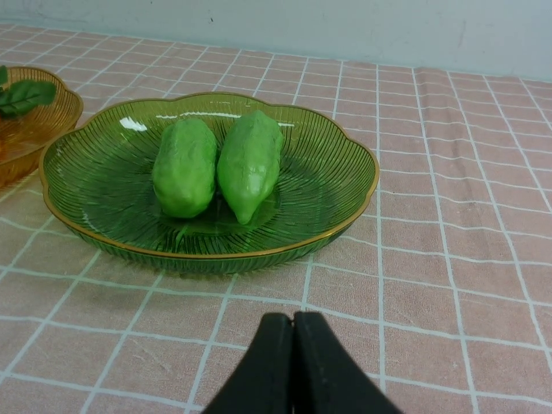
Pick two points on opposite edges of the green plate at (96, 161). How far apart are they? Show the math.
True size ≈ 23.5 cm
Edges: (42, 183), (376, 183)
Size in the image = 376 - 42 = 334 px
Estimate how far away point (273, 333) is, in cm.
10.3
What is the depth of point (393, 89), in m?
0.644
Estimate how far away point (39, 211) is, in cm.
39.4
